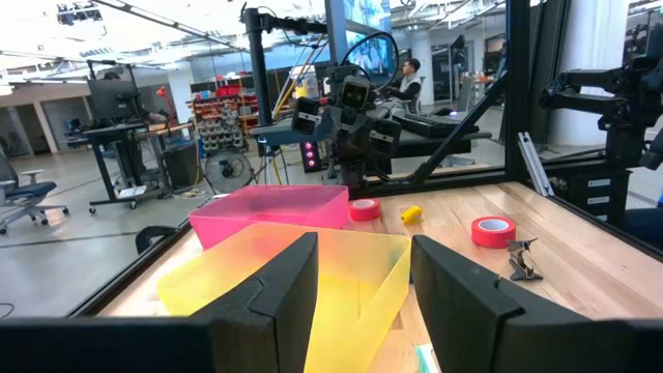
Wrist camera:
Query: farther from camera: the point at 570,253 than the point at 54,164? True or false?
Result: False
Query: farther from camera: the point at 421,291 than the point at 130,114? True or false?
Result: False
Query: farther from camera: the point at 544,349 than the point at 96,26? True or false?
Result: False
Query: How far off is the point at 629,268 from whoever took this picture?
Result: 0.406 meters
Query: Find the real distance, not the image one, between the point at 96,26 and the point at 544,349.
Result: 5.018 meters
